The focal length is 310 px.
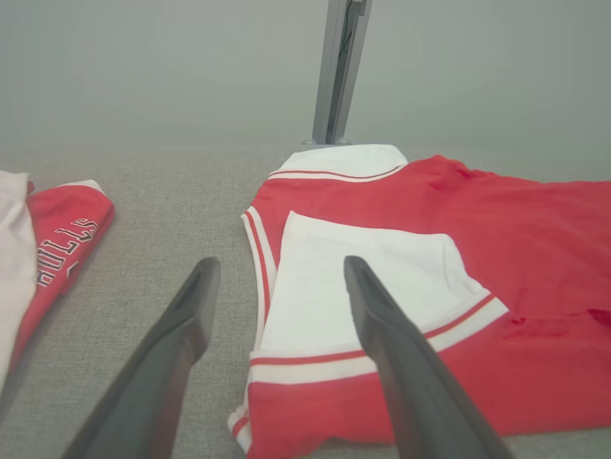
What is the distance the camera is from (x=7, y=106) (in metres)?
0.561

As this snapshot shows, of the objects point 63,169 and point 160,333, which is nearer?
point 160,333

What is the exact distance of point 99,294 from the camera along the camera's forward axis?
19.3 centimetres

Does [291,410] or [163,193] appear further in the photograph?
[163,193]

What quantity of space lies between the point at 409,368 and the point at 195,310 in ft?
0.177

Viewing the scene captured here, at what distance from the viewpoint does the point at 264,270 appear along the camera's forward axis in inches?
8.59

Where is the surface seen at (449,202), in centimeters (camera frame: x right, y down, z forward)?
(13.5, -2.5, 30.0)

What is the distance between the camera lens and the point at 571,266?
0.250 metres

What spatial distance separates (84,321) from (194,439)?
100 millimetres

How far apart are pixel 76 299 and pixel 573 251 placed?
1.245 ft

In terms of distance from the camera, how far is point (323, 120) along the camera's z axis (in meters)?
0.672

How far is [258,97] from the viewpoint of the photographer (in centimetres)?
61.7

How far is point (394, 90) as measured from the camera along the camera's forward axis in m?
0.647

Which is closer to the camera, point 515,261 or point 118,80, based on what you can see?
point 515,261

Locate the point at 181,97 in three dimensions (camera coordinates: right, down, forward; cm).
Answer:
(-23.8, -25.5, 59.7)

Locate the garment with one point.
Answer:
(485, 287)

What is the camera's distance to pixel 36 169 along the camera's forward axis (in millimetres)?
310

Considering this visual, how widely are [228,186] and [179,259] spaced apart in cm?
10.5
